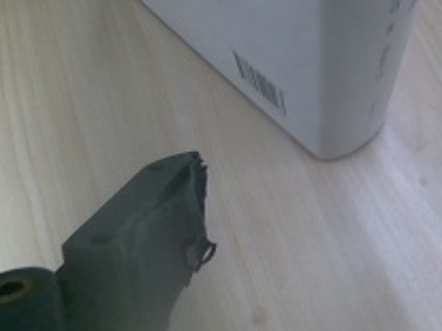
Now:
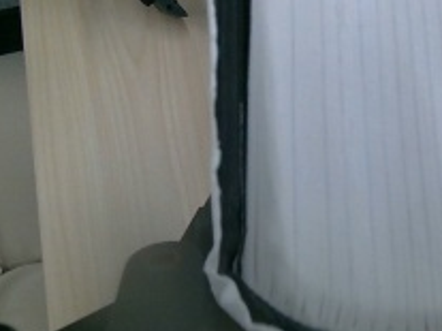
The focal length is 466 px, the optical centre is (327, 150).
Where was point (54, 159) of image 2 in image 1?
out of view
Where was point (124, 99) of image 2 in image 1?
out of view
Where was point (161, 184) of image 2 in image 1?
[3, 193]
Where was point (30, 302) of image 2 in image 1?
out of view
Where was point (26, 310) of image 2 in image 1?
out of view
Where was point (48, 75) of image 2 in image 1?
out of view
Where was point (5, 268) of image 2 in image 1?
out of view
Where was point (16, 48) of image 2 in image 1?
out of view
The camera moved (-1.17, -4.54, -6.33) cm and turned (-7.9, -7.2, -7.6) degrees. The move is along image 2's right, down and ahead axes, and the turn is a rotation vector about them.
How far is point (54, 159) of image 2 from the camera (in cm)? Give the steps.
Match in image 1: out of view, so can't triangulate
Estimated depth ≈ 27.4 cm
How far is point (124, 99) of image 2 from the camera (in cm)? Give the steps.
Match in image 1: out of view, so can't triangulate
Estimated depth ≈ 28.2 cm
